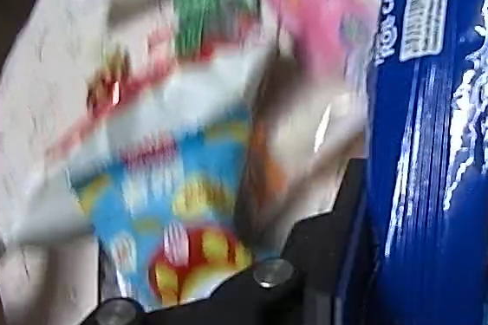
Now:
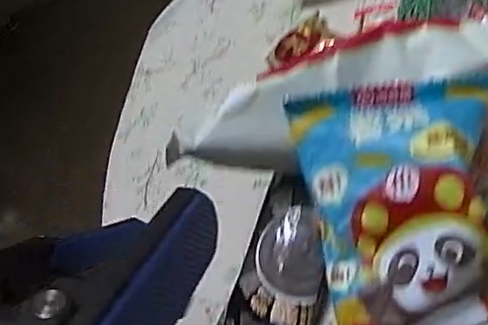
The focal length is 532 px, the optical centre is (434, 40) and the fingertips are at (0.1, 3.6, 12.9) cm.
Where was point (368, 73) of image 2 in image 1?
[135, 132]
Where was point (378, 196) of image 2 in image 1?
[161, 258]
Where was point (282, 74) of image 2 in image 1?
[64, 153]
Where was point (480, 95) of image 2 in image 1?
[235, 133]
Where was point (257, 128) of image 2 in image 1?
[56, 211]
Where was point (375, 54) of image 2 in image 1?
[137, 111]
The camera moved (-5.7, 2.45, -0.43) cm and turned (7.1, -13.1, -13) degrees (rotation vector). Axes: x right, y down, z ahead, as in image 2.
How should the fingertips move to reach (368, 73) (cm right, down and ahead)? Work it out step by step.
Match in image 1: (135, 132)
Lens distortion: too large to triangulate
Depth by eye ~ 20.1 cm
Right of the camera = (x - centre x) * depth / focal length = (368 - 434) * 20.1 / 532 = -2.5 cm
Down from the camera = (y - centre y) * depth / focal length = (73 - 40) * 20.1 / 532 = 1.2 cm
From the fingertips = (right, down, depth) - fingertips = (-2.5, 1.2, 20.1) - (0.1, 3.6, 12.9) = (-2.6, -2.4, 7.2) cm
Between the fingers? no
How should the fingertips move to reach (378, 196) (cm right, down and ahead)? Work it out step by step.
Match in image 1: (161, 258)
Lens distortion: too large to triangulate
Depth by eye ~ 17.0 cm
Right of the camera ~ -1.9 cm
Down from the camera ~ 5.2 cm
From the fingertips = (right, down, depth) - fingertips = (-1.9, 5.2, 17.0) - (0.1, 3.6, 12.9) = (-2.0, 1.6, 4.1) cm
Between the fingers? no
